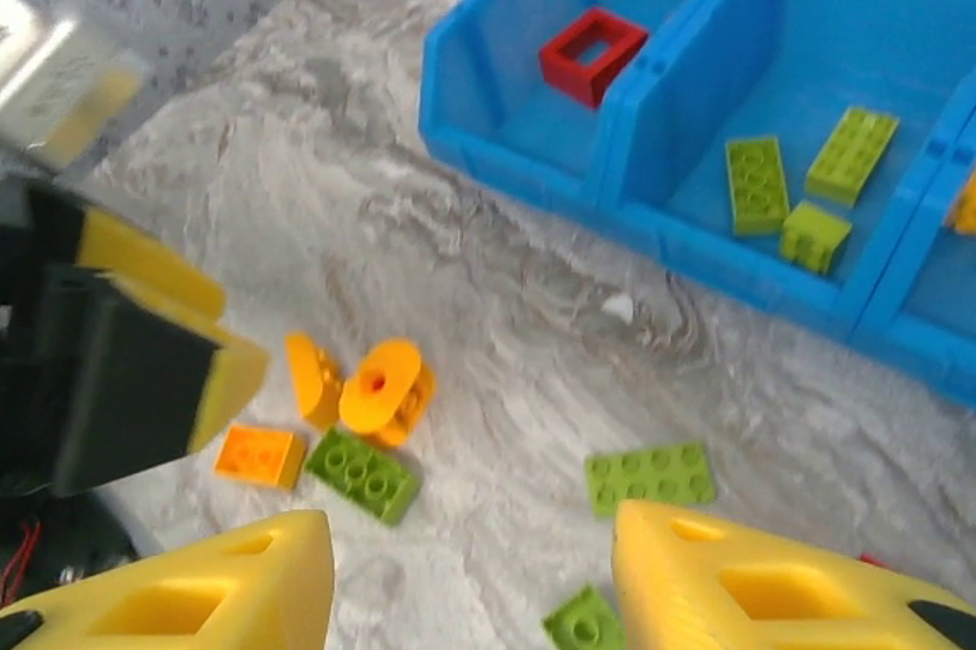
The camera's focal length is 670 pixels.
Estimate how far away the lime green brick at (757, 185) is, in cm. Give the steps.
Real size ≈ 3.4 cm
Opposite edges: (729, 189), (785, 183)
Size in the image = √((785 − 729)² + (189 − 183)²) = 56 px
Depth = focal length × real size / size in the image = 670 × 3.4 / 56 = 40.7 cm
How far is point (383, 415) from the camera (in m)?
0.392
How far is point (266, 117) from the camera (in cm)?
62.9
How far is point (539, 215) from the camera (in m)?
0.482
